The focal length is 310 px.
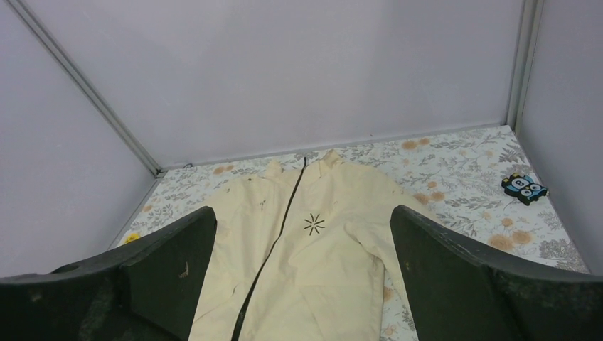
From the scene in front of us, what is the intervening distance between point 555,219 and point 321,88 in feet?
1.959

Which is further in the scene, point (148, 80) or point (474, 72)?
point (148, 80)

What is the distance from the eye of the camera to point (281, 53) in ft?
2.590

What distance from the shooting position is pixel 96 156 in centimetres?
98.3

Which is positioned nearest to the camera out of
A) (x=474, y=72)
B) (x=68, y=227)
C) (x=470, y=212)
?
(x=470, y=212)

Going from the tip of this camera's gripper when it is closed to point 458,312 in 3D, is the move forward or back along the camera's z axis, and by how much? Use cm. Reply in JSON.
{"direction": "back", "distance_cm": 6.5}

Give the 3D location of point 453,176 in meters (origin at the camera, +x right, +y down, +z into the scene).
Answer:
(0.351, 0.006, 0.722)

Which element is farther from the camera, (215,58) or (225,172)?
(225,172)

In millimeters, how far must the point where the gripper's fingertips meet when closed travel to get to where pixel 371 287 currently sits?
484

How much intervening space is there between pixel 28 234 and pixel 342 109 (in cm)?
89.8

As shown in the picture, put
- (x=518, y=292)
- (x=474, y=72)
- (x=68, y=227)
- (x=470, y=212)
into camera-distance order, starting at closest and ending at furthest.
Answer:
(x=518, y=292)
(x=470, y=212)
(x=474, y=72)
(x=68, y=227)

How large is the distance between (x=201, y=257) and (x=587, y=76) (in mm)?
642

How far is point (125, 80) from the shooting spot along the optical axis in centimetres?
92.9

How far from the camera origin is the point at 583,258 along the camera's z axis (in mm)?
521

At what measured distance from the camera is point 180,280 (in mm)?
107

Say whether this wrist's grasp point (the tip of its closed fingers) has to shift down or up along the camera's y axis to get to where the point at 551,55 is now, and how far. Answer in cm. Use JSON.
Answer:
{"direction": "up", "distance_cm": 24.8}

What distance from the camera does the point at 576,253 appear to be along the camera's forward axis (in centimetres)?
52.3

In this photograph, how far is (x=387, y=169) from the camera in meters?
0.805

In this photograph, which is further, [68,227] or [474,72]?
[68,227]

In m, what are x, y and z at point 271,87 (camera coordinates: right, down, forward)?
(-0.093, -0.245, 0.863)

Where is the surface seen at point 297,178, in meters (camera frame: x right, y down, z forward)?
(-0.019, 0.012, 0.840)

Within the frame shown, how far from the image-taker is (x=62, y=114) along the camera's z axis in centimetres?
89.3

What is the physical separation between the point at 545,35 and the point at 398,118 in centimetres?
35.6

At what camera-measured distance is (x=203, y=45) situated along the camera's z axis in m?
0.808

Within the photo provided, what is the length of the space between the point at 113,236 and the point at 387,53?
96.7cm

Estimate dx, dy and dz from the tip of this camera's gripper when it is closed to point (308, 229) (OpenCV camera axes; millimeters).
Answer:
(11, 106, 540)

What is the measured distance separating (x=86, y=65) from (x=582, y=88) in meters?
1.204
